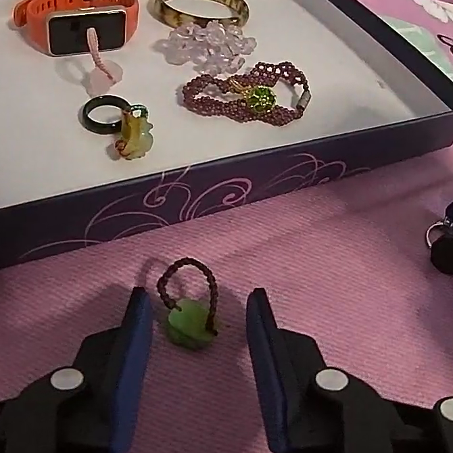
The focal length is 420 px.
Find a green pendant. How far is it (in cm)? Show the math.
Position in the image: (187, 321)
Endpoints: (190, 299), (190, 349)
Apparent size = 349 - 299 = 50 px
True size ≈ 1.5 cm
Depth = focal length * true size / apparent size = 420 * 1.5 / 50 = 12.6 cm
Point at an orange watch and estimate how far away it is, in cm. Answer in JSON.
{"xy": [59, 15], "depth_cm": 18.7}
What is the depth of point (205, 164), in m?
0.129
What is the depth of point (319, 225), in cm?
15.9
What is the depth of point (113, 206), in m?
0.125
